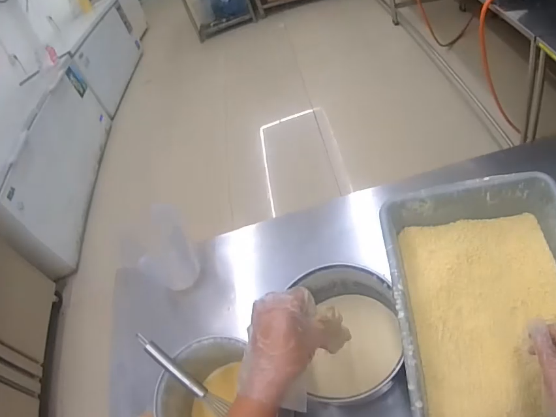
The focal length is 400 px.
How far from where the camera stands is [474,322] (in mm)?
621

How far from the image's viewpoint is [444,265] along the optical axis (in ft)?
2.26

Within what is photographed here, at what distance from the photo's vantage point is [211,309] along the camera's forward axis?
988 millimetres

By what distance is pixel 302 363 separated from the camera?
476 mm

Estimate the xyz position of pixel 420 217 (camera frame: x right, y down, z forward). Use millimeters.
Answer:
(268, 16, 722)

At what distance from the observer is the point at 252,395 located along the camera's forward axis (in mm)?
438

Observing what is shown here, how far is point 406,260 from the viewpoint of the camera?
715 millimetres

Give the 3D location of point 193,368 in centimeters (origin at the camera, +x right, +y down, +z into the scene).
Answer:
(-16.2, 28.7, 68.4)

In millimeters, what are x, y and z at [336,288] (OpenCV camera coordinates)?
(109, 151, 739)

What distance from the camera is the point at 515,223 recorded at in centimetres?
69.1

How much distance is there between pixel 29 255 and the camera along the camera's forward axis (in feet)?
7.45

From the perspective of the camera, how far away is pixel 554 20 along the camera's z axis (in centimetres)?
144.2
